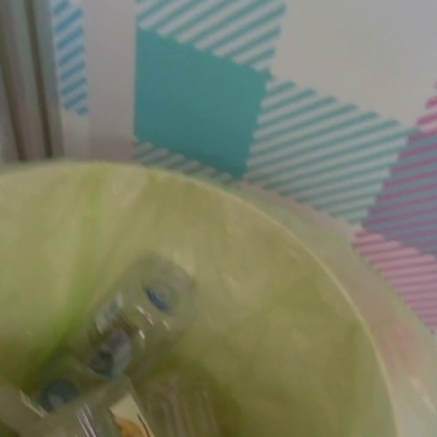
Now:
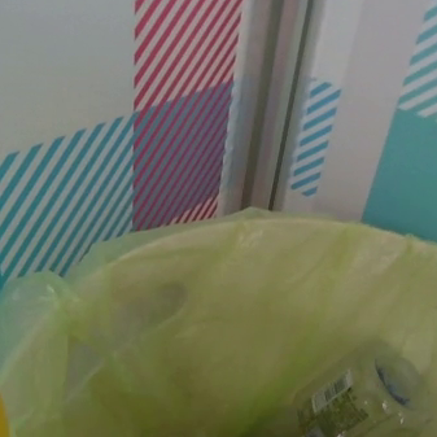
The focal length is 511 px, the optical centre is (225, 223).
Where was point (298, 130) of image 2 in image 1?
[53, 49]
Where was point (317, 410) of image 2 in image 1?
[100, 329]
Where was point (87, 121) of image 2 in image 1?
out of view
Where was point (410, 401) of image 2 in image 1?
[176, 306]
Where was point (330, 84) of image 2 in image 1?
[69, 2]
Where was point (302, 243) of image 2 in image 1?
[51, 188]
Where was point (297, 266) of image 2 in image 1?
[54, 208]
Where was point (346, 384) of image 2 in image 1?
[118, 305]
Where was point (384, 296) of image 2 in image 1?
[143, 220]
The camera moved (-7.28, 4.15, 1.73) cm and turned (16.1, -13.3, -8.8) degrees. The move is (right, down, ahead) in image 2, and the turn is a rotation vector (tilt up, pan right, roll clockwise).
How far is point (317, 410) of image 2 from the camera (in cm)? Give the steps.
Match in image 1: (100, 329)
Lens distortion: small
Corrected for the turn = (100, 329) rotated by (-16.1, 13.3, 8.8) degrees = (188, 472)
Disparity in x = 188 - 317 = -129 px
Pixels from centre = 188 - 225 = -37 px
Depth = (focal length · move right - pixels from centre · move ahead) / disparity = (511 · (-7.28) - (-37) · 1.73) / (-129) = (-3720.08 - (-64.01)) / (-129) = -3656.07 / (-129) = 28.3 cm
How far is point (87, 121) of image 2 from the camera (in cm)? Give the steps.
Match in image 1: out of view, so can't triangulate
Estimated depth ≈ 24.6 cm
